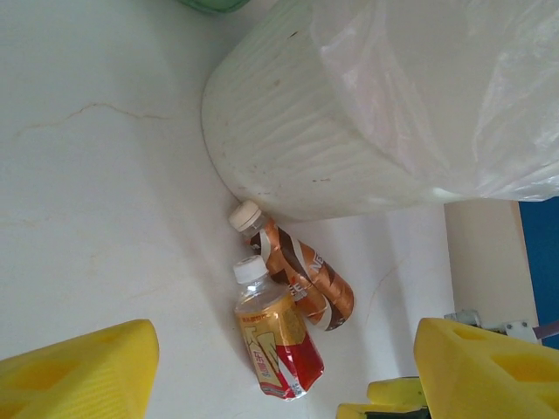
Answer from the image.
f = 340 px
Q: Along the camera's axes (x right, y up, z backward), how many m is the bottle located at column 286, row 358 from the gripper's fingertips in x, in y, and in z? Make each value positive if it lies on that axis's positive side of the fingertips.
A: [0.004, -0.100, -0.216]
